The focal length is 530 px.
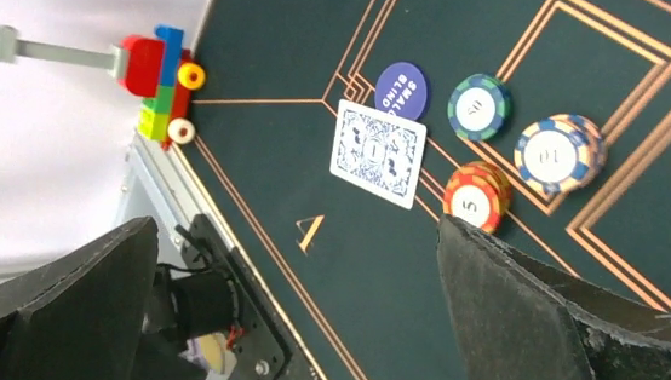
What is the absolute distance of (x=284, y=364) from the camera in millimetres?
502

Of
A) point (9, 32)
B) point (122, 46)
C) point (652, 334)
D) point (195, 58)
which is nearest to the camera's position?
point (652, 334)

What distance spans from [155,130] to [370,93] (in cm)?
28.5

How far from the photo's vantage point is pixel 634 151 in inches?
11.28

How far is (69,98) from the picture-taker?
24.02 inches

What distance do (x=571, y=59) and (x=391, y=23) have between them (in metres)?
0.136

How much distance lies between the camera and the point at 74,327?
93 mm

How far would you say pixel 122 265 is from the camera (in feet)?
0.388

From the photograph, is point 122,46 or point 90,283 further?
point 122,46

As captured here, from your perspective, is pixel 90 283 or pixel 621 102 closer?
pixel 90 283

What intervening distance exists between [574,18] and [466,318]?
0.240m

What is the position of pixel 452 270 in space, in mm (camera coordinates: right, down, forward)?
(30, 20, 138)

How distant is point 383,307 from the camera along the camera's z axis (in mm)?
418

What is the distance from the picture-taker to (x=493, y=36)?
0.336 m

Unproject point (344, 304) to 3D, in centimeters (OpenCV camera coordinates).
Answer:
(0.7, 9.5, 44.8)

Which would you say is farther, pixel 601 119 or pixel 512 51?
pixel 512 51

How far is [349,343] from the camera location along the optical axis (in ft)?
1.467

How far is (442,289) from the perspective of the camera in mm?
379

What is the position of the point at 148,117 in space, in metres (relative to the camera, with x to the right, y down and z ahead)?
(-0.212, -0.081, 0.578)

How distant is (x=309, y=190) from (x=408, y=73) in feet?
0.473

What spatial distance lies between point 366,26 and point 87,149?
0.451 meters

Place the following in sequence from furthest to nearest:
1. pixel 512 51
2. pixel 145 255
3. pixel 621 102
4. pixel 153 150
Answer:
pixel 153 150 > pixel 512 51 > pixel 621 102 > pixel 145 255
